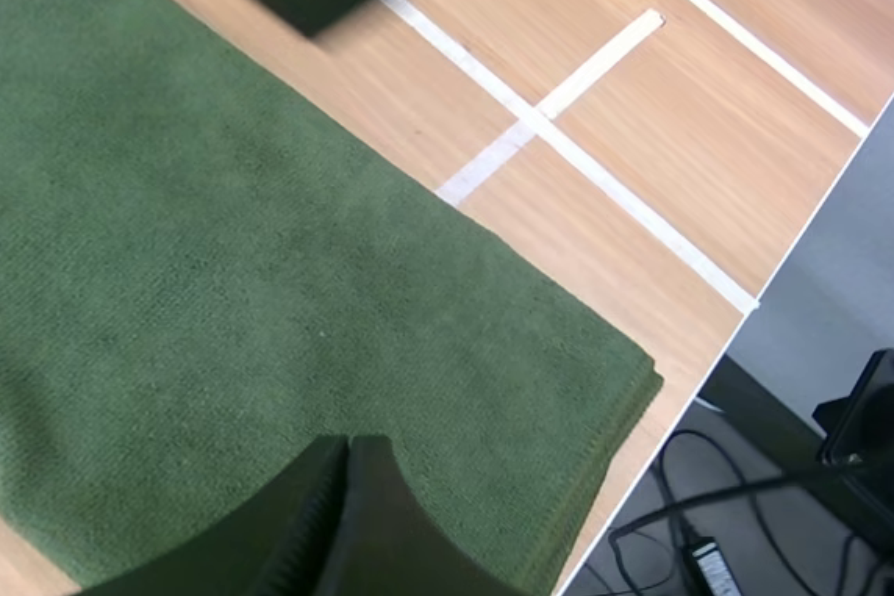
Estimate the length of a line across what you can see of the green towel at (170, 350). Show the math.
Actual size ≈ 20.0 cm
Endpoints: (32, 540), (336, 124)
Apparent size = √((336 − 32)² + (540 − 124)²) = 515 px
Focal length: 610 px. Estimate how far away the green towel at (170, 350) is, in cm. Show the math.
Depth = focal length × actual size / apparent size = 610 × 20.0 / 515 = 23.7 cm
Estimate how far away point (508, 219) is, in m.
0.29
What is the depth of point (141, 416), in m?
0.22
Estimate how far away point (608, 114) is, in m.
0.33
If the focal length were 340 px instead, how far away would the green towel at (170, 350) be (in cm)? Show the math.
Depth = focal length × actual size / apparent size = 340 × 20.0 / 515 = 13.2 cm
